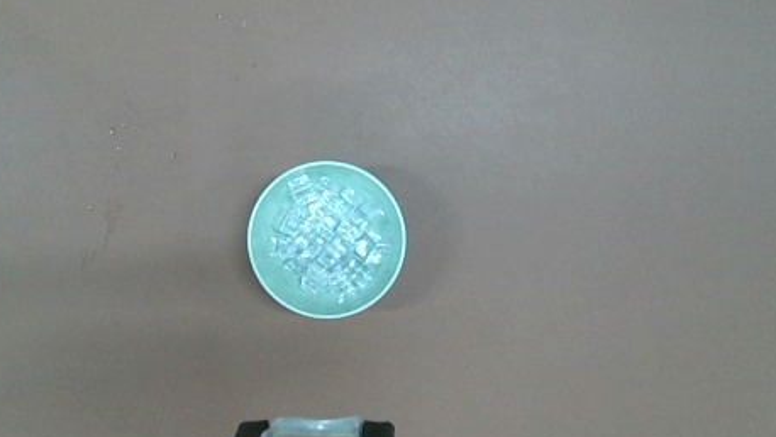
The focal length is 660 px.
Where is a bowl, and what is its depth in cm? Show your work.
Position in the image: (326, 224)
Edges: (248, 239), (405, 239)
Apparent size = 405 - 248 = 157 px
Physical size ≈ 13.6 cm
Depth = focal length * physical size / apparent size = 660 * 13.6 / 157 = 57.2 cm
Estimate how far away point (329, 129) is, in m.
0.60
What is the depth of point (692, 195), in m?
0.60
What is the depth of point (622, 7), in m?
0.59
